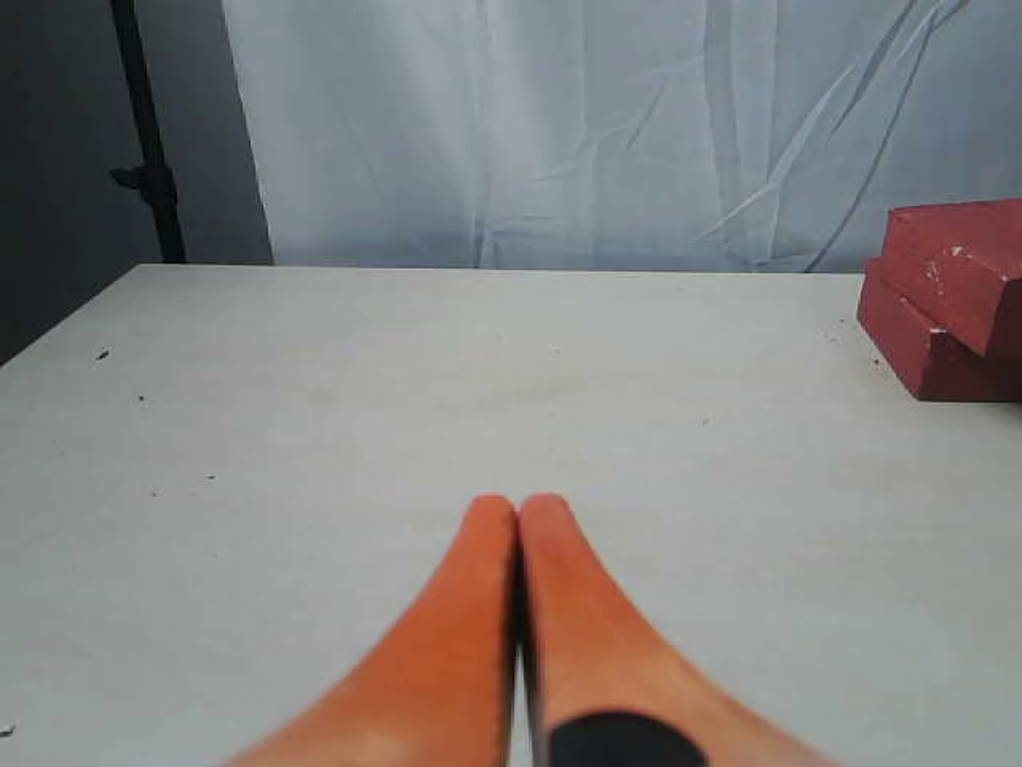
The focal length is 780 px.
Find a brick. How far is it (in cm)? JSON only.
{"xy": [938, 368], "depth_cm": 48.2}
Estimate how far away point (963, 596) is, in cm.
35.5
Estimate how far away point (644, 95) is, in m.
0.672
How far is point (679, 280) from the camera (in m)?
0.678
